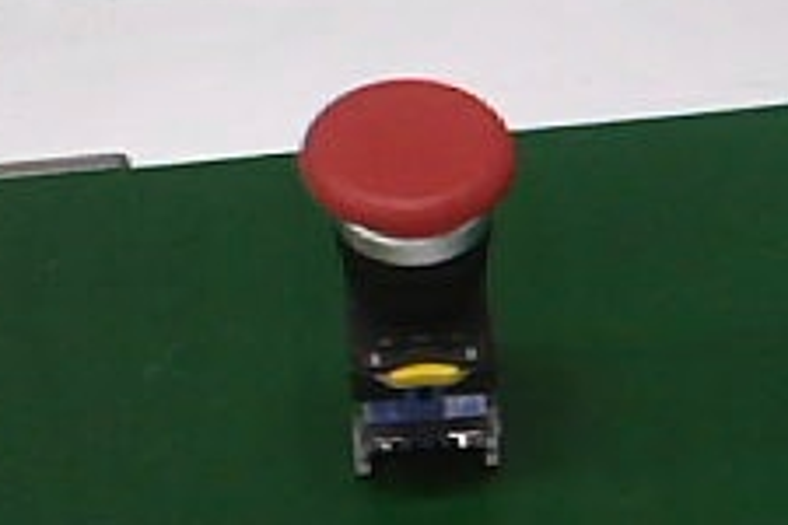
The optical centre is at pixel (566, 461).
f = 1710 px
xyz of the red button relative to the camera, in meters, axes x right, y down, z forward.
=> (-0.029, -0.054, 0.301)
